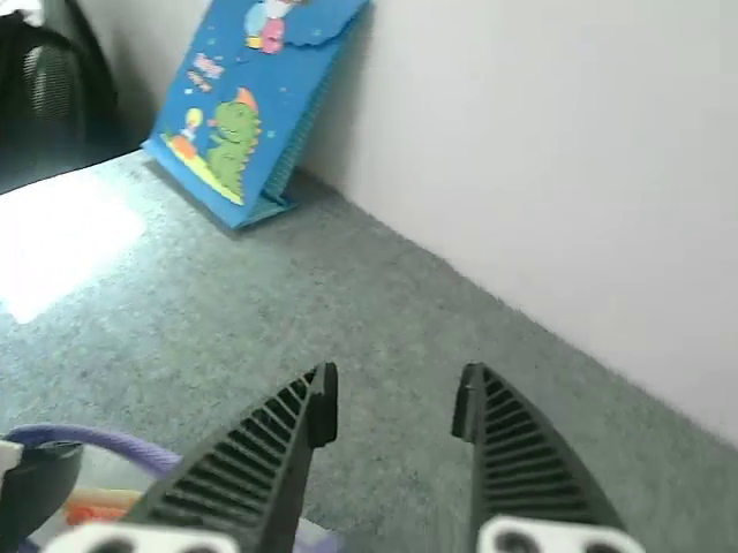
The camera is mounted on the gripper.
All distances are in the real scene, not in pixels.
Question: Give an estimate of the distance between the point at (80,227) and the point at (644,65). No need to be exact.
Answer: 516 mm

Question: At what distance from the camera does the point at (644,65) appear? No need to be exact.
Answer: 353 mm

Question: Nearer to camera: the point at (80,227), or the point at (241,395)?
Answer: the point at (241,395)

Question: Does the point at (34,146) appear deeper in the image than the point at (656,427)?
Answer: yes

Question: So how far away from us is the point at (257,25) in this picture? No need to be exact.
Answer: 515 mm

Question: what is distance of the point at (720,278) to the camera
No need to be exact.
Answer: 382 mm

Question: Please estimate how far the point at (34,146) lies from the point at (720,278). No need to be exact.
Answer: 693 mm

